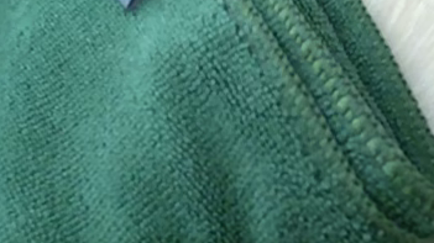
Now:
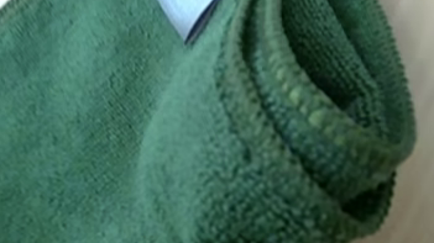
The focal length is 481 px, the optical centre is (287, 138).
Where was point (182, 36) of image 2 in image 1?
moved
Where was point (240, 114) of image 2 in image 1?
moved
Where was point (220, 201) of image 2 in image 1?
moved
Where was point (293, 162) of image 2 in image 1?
moved
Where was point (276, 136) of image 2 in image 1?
moved
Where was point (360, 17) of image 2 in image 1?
moved
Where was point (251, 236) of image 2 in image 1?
moved
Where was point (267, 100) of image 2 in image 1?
moved
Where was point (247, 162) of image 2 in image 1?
moved
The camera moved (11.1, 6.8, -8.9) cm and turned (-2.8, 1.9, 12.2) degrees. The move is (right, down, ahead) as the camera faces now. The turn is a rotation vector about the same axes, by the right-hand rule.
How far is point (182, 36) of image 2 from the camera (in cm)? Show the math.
Same point in image 1: it moved, so can't triangulate
Depth by eye ≈ 15.3 cm
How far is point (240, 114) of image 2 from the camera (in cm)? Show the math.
Same point in image 1: it moved, so can't triangulate
Depth by eye ≈ 10.0 cm
